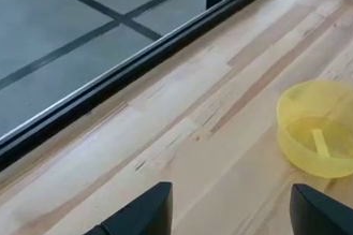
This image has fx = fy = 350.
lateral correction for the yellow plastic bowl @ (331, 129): Right 13.8 centimeters
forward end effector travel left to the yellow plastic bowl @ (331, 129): 29.5 centimeters
